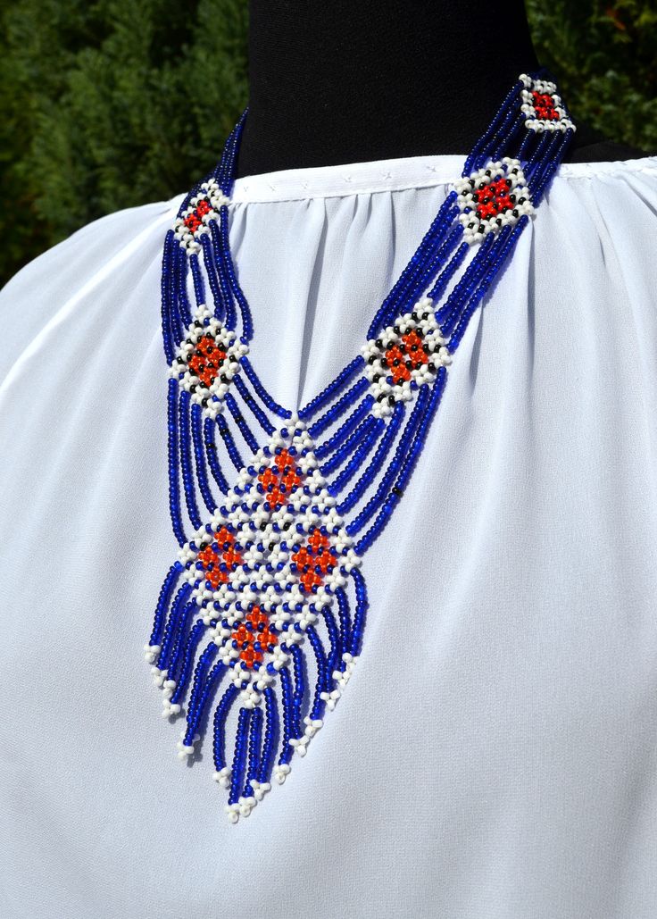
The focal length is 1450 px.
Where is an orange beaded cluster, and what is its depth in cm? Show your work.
Location: (254, 637)
Edge pixels: (249, 669), (259, 606)
Span in the image = sqrt((259 - 249)^2 + (669 - 606)^2) = 64 px
Physical span ≈ 2.1 cm
Distance from the camera = focal length * physical span / span in the image = 1450 * 2.1 / 64 = 47.6 cm
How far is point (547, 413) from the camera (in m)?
0.482
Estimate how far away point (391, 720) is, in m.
0.456
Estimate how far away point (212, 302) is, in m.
0.556
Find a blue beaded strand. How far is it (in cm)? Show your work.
Location: (175, 463)
Edge pixels: (170, 378), (178, 543)
Span in the image = sqrt((178 - 170)^2 + (543 - 378)^2) = 165 px
Physical span ≈ 5.9 cm
Distance from the camera = focal length * physical span / span in the image = 1450 * 5.9 / 165 = 51.8 cm
